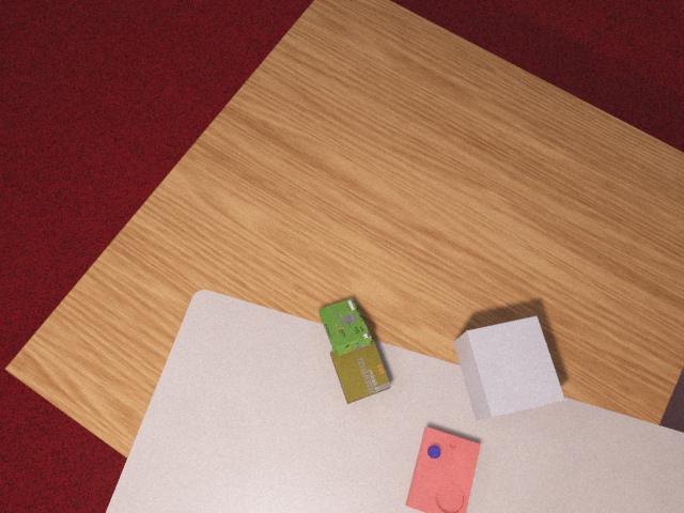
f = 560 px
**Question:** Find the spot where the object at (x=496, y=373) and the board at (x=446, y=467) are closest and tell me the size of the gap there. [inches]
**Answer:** 1.1

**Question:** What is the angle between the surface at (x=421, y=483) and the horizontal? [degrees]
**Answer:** 0

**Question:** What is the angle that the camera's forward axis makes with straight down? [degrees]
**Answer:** 19

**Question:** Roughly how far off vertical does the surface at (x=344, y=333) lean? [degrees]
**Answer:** 61

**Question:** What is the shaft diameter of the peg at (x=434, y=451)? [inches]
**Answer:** 0.6

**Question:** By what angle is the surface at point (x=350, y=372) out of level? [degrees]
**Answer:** 0

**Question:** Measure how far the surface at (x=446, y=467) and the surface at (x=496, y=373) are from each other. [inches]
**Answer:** 5.1

